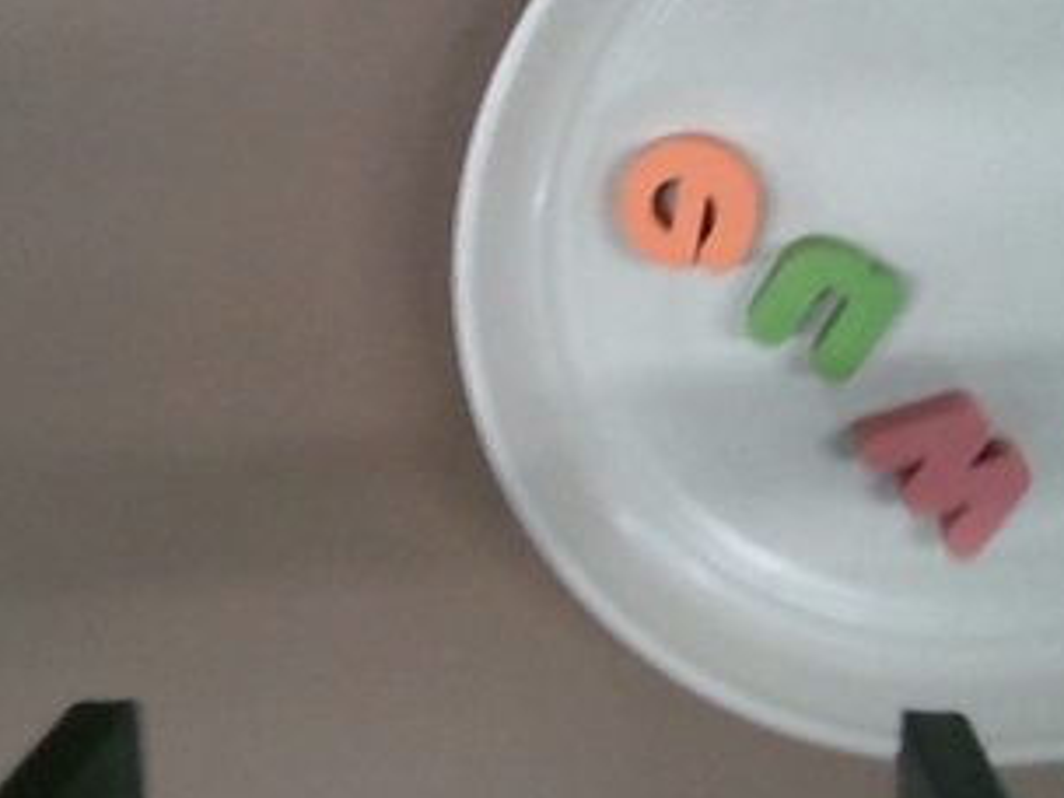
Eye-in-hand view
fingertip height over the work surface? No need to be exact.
~115 millimeters

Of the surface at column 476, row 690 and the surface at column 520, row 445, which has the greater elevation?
The surface at column 520, row 445

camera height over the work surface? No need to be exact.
~250 millimeters

